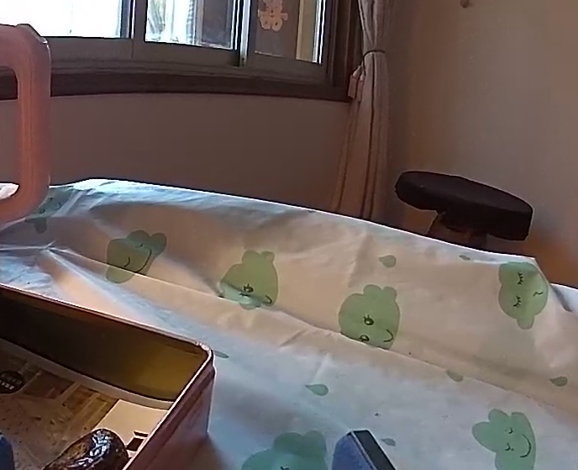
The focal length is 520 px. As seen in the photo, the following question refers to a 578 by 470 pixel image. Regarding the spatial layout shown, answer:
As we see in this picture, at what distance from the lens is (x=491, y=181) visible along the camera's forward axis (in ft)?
7.741

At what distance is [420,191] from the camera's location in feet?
6.620

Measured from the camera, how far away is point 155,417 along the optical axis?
9.36 inches

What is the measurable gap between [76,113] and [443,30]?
1.861 m

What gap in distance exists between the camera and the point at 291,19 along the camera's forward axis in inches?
83.38

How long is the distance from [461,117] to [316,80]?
2.453 feet

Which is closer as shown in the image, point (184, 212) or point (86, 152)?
point (184, 212)

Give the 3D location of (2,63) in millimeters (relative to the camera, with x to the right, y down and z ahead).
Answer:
(-208, -138, 334)

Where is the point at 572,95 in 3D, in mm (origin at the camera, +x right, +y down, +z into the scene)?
(1335, -661, 2068)

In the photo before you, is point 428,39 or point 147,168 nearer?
point 147,168

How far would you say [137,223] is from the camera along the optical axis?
0.414m

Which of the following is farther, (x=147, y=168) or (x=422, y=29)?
(x=422, y=29)

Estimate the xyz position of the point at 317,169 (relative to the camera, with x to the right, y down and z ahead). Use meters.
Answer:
(0.130, -0.289, 2.282)

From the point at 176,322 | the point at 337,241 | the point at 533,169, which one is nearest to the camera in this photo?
the point at 176,322

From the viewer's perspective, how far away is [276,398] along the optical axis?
0.895 ft

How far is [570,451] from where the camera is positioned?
0.880 ft

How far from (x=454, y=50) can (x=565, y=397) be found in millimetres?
2345

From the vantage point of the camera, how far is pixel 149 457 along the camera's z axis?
16.7 centimetres

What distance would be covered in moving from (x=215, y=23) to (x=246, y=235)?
61.26 inches

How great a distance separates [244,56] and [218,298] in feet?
5.330

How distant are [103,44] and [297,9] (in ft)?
3.600

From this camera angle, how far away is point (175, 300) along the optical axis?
1.170 feet

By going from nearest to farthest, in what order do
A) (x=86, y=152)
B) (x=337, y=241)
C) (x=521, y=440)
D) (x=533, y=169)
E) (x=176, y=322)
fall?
(x=521, y=440)
(x=176, y=322)
(x=337, y=241)
(x=86, y=152)
(x=533, y=169)
